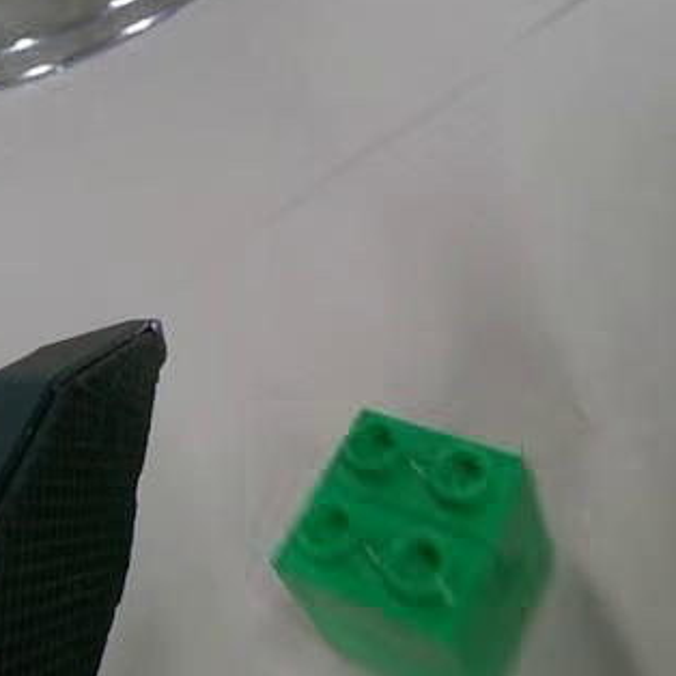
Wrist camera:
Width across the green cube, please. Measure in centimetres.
4.3 cm
